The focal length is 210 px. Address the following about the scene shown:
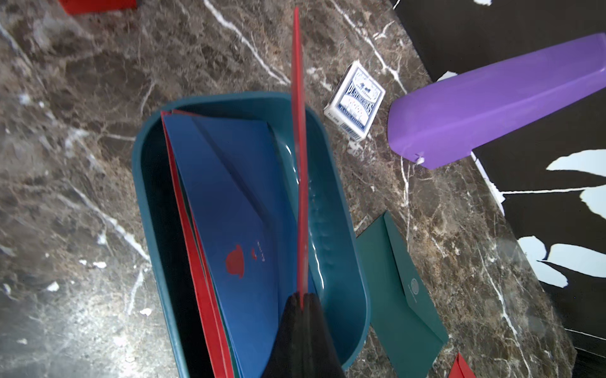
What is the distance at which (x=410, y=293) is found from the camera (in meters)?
0.314

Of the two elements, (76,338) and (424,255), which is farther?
(424,255)

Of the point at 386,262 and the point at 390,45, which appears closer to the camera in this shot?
the point at 386,262

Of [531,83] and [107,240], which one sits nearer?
[107,240]

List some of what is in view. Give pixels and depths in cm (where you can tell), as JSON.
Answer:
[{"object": "purple pyramid", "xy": [492, 97], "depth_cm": 23.7}, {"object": "navy envelope", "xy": [230, 202], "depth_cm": 16.0}, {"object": "card pack", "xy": [356, 101], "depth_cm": 29.9}, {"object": "held red envelope", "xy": [300, 163]}, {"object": "storage box", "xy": [144, 202], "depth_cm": 13.9}]

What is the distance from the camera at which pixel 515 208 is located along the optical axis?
0.468 m

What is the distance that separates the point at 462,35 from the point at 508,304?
0.488 meters

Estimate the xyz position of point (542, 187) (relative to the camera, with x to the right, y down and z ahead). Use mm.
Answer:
(478, 9, 413)

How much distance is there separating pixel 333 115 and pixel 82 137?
0.866 ft

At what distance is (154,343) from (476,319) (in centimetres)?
48.8

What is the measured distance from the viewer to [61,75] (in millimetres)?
188

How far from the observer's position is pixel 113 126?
0.651ft

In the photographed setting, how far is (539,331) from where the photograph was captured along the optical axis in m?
0.450

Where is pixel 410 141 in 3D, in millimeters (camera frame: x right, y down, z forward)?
(165, -57, 311)

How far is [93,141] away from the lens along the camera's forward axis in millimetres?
191

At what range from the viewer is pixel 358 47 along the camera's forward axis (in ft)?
1.125

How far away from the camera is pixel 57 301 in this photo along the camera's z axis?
0.168m

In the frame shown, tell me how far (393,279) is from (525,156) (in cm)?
36.2
